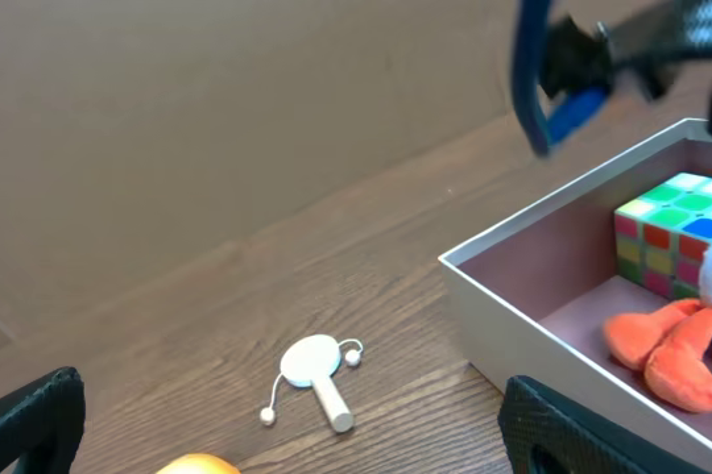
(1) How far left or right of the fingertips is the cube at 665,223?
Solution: right by 21.6 cm
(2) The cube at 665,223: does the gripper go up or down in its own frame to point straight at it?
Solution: down
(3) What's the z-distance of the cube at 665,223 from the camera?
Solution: around 24.8 cm
